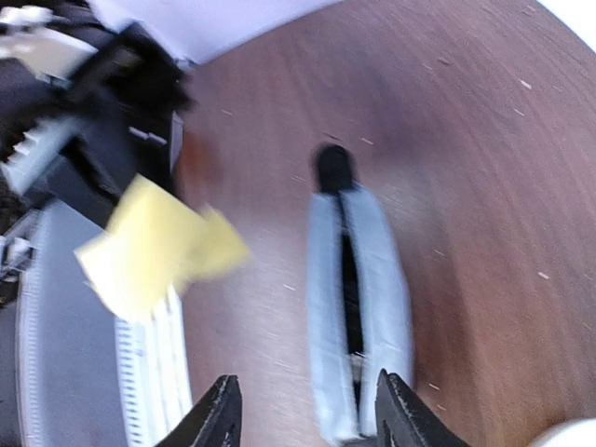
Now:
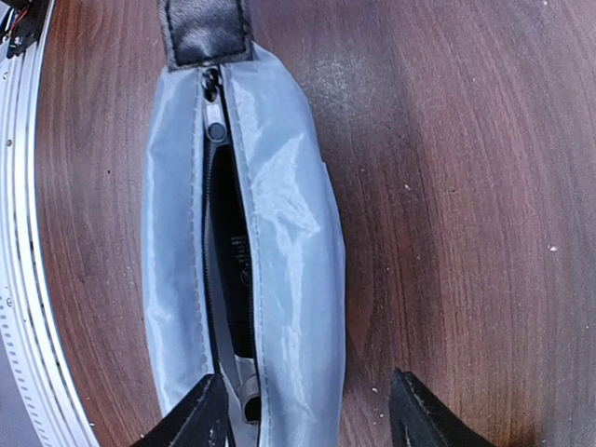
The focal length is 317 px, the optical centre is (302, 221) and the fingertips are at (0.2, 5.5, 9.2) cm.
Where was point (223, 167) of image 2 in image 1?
[345, 247]
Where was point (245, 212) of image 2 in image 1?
[357, 271]
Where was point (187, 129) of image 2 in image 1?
[329, 228]
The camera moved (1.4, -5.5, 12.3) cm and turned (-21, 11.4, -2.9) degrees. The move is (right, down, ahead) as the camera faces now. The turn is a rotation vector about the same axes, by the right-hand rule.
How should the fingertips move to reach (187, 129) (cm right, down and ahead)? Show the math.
Match in image 1: (329, 228)
Lens distortion: too large to triangulate
Depth ≈ 9.8 cm
Right of the camera ≈ -3.8 cm
Down from the camera ≈ -3.1 cm
Offset = (right, down, depth) - fingertips = (-3.8, -3.1, 9.8) - (0.2, 5.5, 9.2) = (-4.0, -8.6, 0.6) cm
Between the fingers? no
